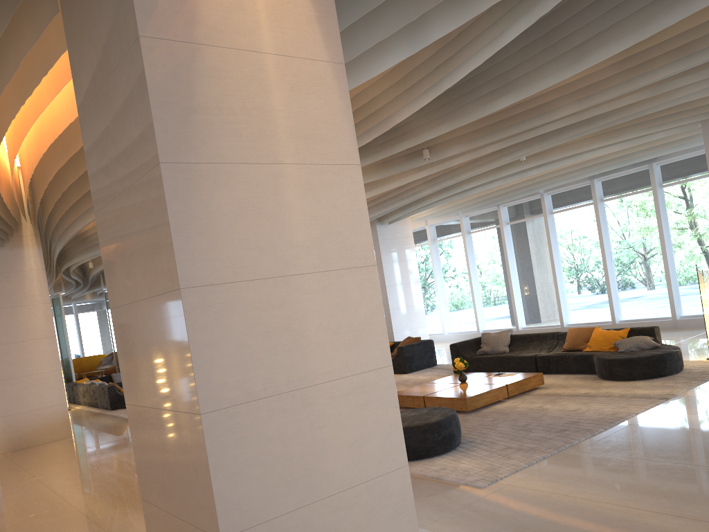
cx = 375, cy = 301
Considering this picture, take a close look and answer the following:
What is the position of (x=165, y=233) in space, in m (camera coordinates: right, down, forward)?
(-1.05, -0.34, 3.06)

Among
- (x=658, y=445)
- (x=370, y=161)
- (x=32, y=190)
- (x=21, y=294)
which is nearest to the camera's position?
(x=658, y=445)

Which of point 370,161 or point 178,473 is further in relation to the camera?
point 370,161

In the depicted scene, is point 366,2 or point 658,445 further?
point 658,445

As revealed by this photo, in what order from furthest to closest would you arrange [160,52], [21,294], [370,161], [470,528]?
[21,294]
[370,161]
[470,528]
[160,52]

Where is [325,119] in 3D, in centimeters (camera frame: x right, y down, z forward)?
(-30, -108, 364)

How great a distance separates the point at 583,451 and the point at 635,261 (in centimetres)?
922

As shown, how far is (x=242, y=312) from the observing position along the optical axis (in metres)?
3.20

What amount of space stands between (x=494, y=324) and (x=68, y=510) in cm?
1254

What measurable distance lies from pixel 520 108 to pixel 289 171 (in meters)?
5.08

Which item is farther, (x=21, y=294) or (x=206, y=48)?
(x=21, y=294)

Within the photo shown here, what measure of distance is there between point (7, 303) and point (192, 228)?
9613 millimetres

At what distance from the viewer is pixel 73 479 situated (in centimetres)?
778

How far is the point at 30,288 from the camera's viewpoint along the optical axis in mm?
11121

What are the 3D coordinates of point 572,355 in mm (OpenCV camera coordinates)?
(3011, 828, 9377)

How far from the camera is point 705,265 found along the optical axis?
491 inches

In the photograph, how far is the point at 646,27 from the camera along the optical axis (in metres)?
5.24

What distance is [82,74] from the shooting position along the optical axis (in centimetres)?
379

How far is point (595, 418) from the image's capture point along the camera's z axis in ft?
21.6

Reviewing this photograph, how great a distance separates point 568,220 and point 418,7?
11327 mm

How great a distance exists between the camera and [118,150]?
3.46 metres

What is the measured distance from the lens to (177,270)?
3.01 meters

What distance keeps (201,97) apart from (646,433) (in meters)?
4.93
